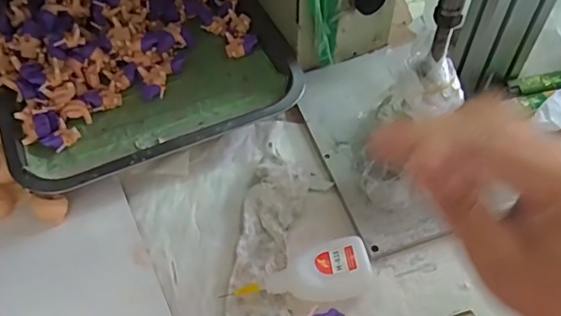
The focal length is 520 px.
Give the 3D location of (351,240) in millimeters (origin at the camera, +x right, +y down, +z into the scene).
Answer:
(54, 64, 389)

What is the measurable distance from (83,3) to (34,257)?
0.808 ft

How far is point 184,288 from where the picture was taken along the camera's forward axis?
0.40m

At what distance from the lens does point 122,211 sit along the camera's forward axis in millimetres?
432

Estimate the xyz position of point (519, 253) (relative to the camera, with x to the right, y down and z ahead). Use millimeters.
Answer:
(100, 40, 212)

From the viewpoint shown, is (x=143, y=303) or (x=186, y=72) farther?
(x=186, y=72)

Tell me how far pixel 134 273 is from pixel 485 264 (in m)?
0.28

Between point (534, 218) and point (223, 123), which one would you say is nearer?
point (534, 218)

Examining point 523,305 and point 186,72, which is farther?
point 186,72

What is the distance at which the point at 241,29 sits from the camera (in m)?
0.53

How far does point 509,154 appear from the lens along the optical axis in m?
0.22

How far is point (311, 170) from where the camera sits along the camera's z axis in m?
0.46

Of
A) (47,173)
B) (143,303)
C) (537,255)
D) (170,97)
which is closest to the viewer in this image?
(537,255)

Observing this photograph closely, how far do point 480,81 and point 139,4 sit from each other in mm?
340

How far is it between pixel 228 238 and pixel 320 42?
0.20 meters

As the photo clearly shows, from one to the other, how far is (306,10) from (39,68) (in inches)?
9.50

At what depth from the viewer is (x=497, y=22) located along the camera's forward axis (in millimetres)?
428

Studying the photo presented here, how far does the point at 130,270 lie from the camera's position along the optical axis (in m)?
0.40

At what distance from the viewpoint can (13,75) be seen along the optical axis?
1.531 feet

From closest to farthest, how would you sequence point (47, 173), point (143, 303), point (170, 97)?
point (143, 303) < point (47, 173) < point (170, 97)

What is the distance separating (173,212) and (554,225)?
304 mm

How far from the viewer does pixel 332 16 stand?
0.48 m

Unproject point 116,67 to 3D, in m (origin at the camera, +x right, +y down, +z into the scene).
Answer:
(-0.155, -0.084, 0.500)
